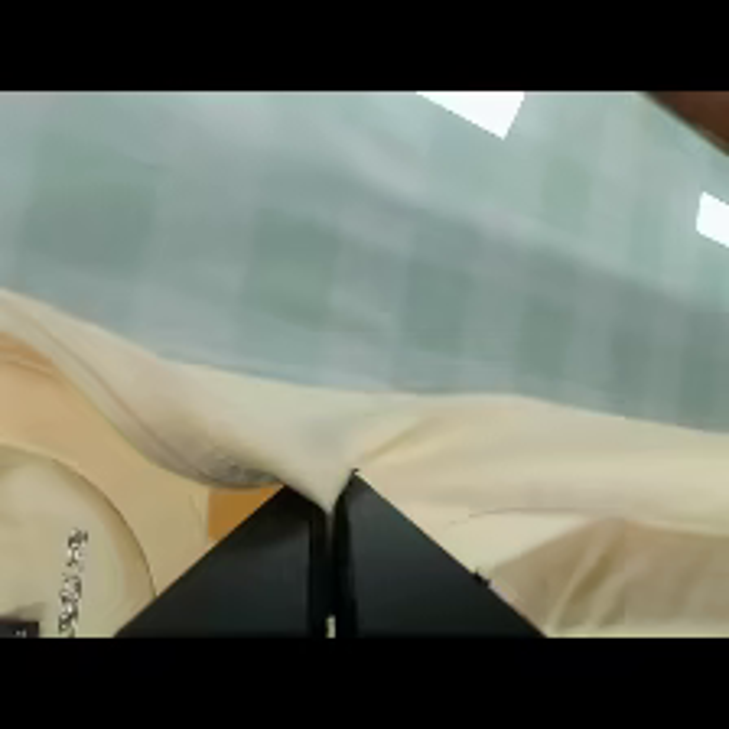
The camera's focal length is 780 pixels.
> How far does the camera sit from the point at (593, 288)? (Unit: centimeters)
41.4 cm
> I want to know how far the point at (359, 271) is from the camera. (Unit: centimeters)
31.7 cm
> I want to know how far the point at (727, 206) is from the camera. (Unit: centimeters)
50.0 cm
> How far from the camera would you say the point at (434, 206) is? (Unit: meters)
0.343 m
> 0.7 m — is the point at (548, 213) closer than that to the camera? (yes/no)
Yes
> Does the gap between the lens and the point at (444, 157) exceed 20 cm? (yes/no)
Yes
